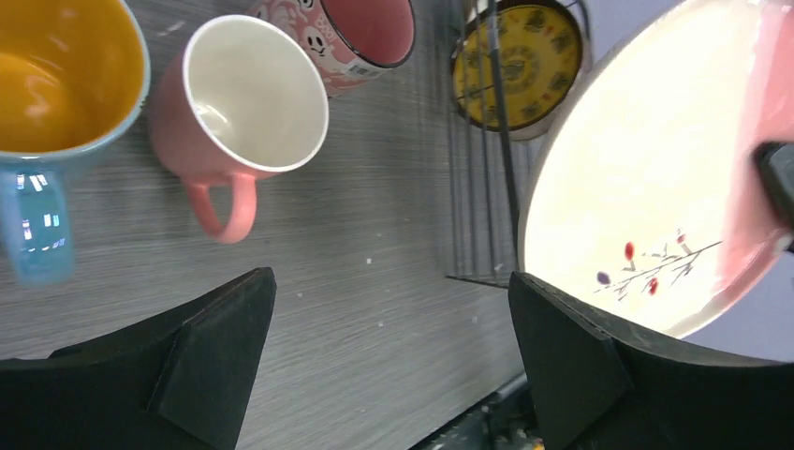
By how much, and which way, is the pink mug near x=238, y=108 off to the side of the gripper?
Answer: About 10.6 cm left, I think.
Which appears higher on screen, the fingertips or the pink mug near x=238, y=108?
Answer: The pink mug near x=238, y=108 is higher in the image.
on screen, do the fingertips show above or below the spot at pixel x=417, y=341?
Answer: The fingertips appear above the spot at pixel x=417, y=341 in the image.
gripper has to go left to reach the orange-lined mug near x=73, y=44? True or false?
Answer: true
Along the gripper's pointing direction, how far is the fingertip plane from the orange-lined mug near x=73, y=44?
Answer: The orange-lined mug near x=73, y=44: 10.0 cm.
